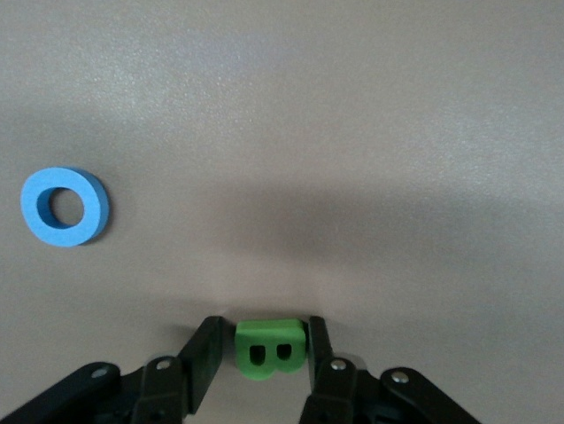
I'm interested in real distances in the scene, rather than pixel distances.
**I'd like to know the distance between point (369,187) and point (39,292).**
15.0 centimetres.

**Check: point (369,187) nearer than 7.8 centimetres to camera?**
No.

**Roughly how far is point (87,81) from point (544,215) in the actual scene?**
19.7 centimetres.

